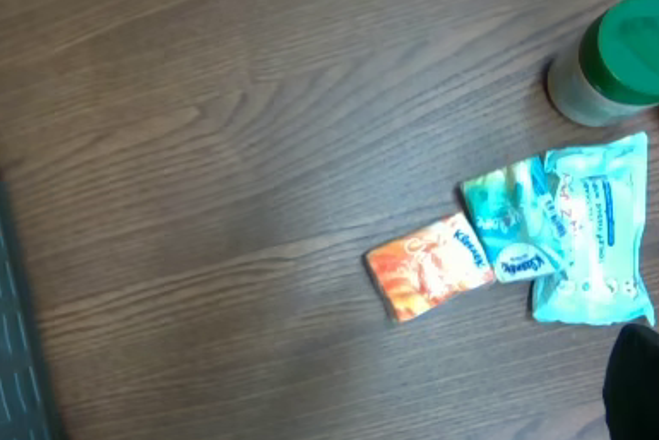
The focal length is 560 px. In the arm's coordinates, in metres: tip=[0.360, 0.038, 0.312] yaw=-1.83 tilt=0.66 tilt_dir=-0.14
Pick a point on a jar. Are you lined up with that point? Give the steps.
Jar: pixel (637, 59)
Going straight down, the gripper lands at: (310, 292)
Gap right in the picture: about 0.198 m
Gap up in the picture: about 0.143 m
Picture right, in the arm's axes = (cos(yaw), sin(yaw)) = (cos(-1.83), sin(-1.83)) = (-0.256, -0.967)
Picture up, in the arm's axes = (-sin(yaw), cos(yaw)) = (0.967, -0.256)
Move = gap right * picture right + gap up * picture up = 0.198 * (-0.256, -0.967) + 0.143 * (0.967, -0.256) = (0.088, -0.228) m
New position = tip + move = (0.360, 0.038) + (0.088, -0.228) = (0.448, -0.190) m
Length of the move = sqrt(0.088^2 + (-0.228)^2) = 0.244 m
Lined up (within 0.02 m)? 0.244 >= 0.02, so no
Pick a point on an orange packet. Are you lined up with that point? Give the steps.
Orange packet: pixel (432, 264)
Going straight down, the gripper lands at: (310, 292)
Gap right in the picture: about 0.082 m
Gap up in the picture: about 0.021 m
Picture right, in the arm's axes = (cos(yaw), sin(yaw)) = (cos(-1.83), sin(-1.83)) = (-0.256, -0.967)
Picture up, in the arm's axes = (-sin(yaw), cos(yaw)) = (0.967, -0.256)
Move = gap right * picture right + gap up * picture up = 0.082 * (-0.256, -0.967) + 0.021 * (0.967, -0.256) = (-0.001, -0.085) m
New position = tip + move = (0.360, 0.038) + (-0.001, -0.085) = (0.359, -0.047) m
Length of the move = sqrt((-0.001)^2 + (-0.085)^2) = 0.085 m
Lined up (within 0.02 m)? 0.085 >= 0.02, so no
